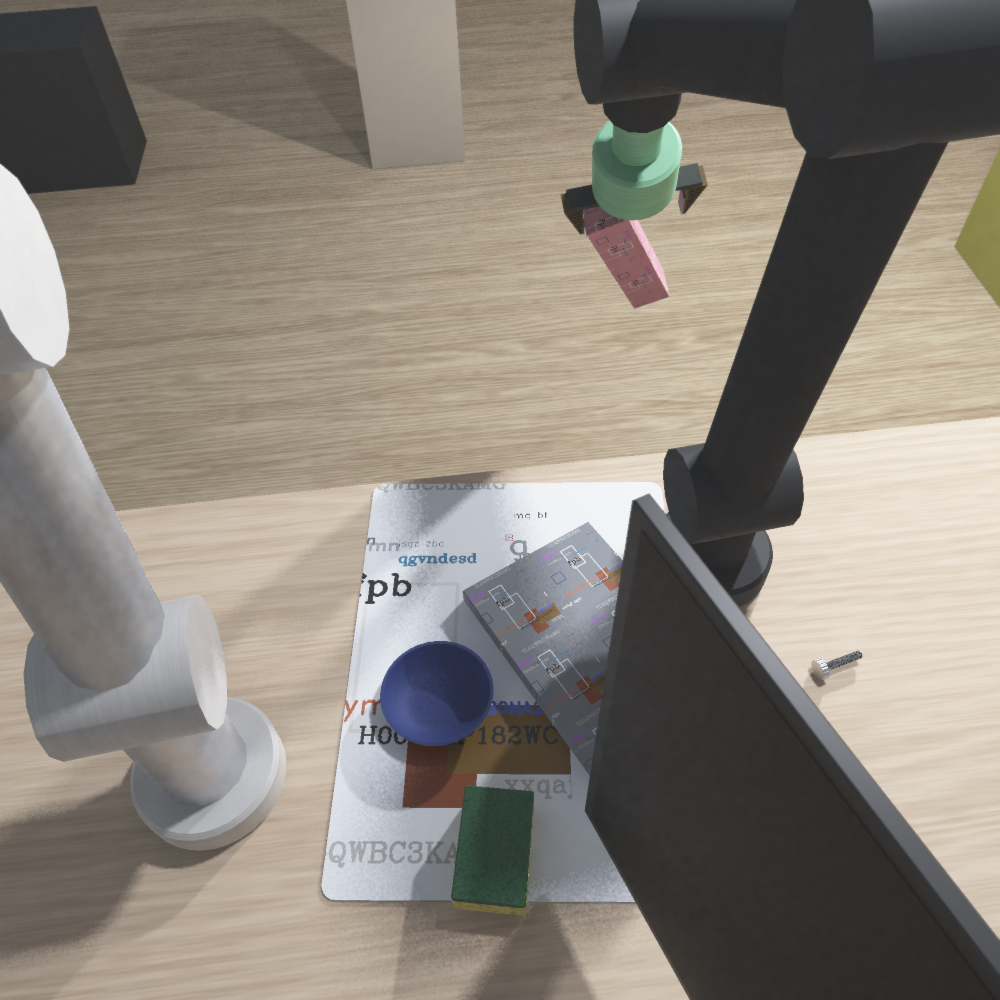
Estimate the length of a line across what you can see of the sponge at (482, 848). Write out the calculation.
Physical size ≈ 5.7 cm
Endpoints: (457, 846), (529, 853)
Apparent size = √((529 − 457)² + (853 − 846)²) = 72 px
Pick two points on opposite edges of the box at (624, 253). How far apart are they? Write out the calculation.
Physical size ≈ 5.0 cm
Endpoints: (606, 263), (648, 241)
Apparent size = √((648 − 606)² + (263 − 241)²) = 47 px
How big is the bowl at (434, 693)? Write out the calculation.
Physical size ≈ 10.0 cm
Endpoints: (380, 693), (492, 693)
Apparent size = 492 − 380 = 112 px
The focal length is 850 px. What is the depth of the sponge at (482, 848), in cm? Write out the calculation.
Depth = focal length × physical size ÷ apparent size = 850 × 5.7 ÷ 72 = 67.3 cm
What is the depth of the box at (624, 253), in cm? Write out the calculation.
Depth = focal length × physical size ÷ apparent size = 850 × 5.0 ÷ 47 = 90.4 cm
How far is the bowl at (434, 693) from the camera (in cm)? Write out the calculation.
Depth = focal length × physical size ÷ apparent size = 850 × 10.0 ÷ 112 = 75.9 cm
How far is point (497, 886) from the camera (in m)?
0.65
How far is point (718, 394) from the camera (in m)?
2.09
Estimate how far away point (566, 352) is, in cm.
220.0
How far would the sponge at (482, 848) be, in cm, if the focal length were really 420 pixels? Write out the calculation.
Depth = focal length × physical size ÷ apparent size = 420 × 5.7 ÷ 72 = 33.2 cm
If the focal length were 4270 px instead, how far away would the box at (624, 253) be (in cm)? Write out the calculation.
Depth = focal length × physical size ÷ apparent size = 4270 × 5.0 ÷ 47 = 454.3 cm
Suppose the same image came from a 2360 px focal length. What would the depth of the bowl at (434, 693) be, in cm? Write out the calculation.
Depth = focal length × physical size ÷ apparent size = 2360 × 10.0 ÷ 112 = 210.7 cm
